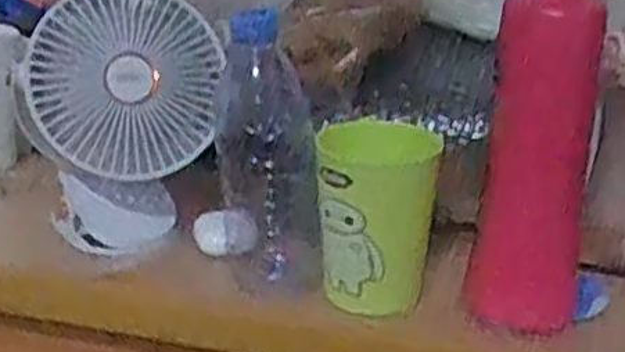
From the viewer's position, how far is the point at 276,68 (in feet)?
1.971

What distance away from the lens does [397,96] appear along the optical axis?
0.830 metres

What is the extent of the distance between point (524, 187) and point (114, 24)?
33.8 centimetres

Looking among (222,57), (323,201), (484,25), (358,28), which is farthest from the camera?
(484,25)

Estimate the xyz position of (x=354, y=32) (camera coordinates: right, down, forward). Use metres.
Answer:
(0.035, -0.120, 0.783)

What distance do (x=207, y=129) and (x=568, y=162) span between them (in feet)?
0.868

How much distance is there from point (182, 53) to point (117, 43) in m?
0.049

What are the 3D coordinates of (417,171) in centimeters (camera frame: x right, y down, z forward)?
(7.0, -0.3, 62.5)

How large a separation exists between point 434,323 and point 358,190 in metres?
0.107

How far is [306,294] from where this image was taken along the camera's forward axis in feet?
2.131

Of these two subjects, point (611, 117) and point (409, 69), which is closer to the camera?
point (611, 117)

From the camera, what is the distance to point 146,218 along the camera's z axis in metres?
0.738

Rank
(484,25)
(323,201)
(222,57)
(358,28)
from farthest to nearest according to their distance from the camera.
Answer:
(484,25), (358,28), (222,57), (323,201)

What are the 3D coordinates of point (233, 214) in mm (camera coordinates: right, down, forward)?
(-57, 28, 671)

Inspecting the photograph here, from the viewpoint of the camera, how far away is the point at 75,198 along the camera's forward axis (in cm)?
73.0

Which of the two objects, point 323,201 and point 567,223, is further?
point 567,223

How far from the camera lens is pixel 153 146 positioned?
2.192ft

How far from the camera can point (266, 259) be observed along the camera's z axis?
65.6 cm

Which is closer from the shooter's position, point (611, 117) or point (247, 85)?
point (247, 85)

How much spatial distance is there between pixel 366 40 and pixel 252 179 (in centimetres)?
22.4

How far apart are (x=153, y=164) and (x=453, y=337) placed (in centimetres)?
24.2

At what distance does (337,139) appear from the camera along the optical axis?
2.090 ft

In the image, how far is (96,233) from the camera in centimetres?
72.0
